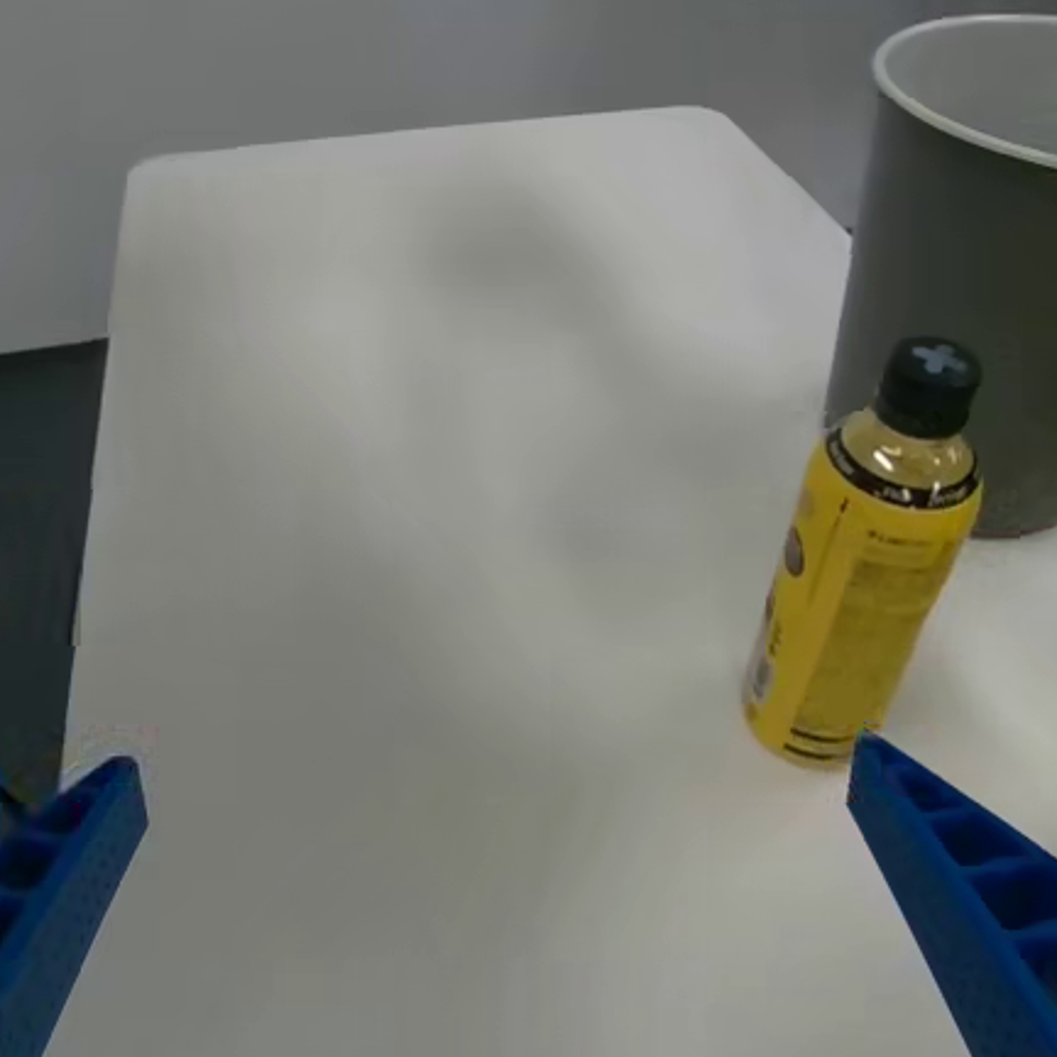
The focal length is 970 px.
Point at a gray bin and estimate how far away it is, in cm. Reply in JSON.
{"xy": [982, 187], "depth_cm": 41.7}
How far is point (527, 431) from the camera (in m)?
0.618
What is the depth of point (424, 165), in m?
0.908
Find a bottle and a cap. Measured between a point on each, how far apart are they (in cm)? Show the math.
Bottle: pixel (877, 524), depth ≈ 34.0 cm
Cap: pixel (928, 387), depth ≈ 31.6 cm
Difference in the image plane ≈ 4.7 cm
Depth difference = 34.0 − 31.6 = 2.4 cm
Total distance = √(difference in the image plane² + depth difference²) = √(4.7² + 2.4²) = 5.3 cm
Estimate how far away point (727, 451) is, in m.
0.604
